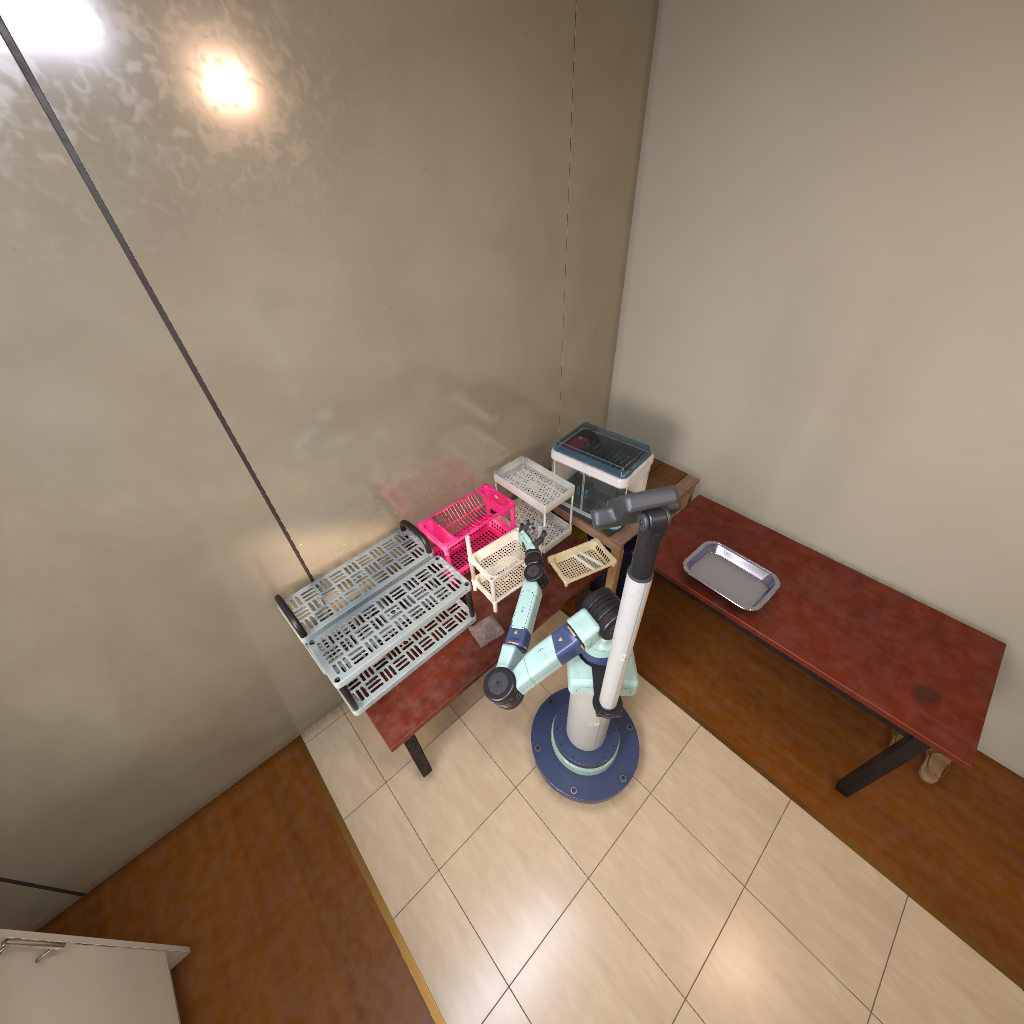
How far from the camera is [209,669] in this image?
150.1 cm

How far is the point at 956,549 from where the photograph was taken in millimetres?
1556

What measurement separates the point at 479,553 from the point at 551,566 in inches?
14.75

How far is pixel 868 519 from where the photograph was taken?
172.7cm

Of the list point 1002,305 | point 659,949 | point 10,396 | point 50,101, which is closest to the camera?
point 50,101

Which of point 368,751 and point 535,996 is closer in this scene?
point 535,996

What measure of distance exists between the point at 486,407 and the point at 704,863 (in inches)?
77.64

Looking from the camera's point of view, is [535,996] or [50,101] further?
[535,996]

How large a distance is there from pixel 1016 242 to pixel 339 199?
5.930 ft

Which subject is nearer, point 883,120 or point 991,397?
point 883,120

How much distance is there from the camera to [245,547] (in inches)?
54.13

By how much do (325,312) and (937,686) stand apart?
7.612 feet

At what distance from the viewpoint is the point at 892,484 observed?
1.608 m

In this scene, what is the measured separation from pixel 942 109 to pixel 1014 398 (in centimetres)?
83.0

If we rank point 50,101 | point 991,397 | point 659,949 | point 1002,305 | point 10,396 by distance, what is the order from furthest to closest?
point 659,949, point 991,397, point 1002,305, point 10,396, point 50,101

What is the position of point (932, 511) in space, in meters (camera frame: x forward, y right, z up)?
(1.555, 1.548, 0.002)

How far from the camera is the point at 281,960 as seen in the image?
57.11 inches

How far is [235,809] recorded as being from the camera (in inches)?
70.31

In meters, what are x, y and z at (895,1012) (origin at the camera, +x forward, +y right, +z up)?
(1.314, 1.193, -1.556)

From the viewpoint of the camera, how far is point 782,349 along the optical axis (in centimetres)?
166.6

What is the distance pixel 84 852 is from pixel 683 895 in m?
2.159

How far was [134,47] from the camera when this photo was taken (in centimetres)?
77.4

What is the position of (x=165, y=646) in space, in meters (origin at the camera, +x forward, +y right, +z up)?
(1.352, -1.109, -0.430)
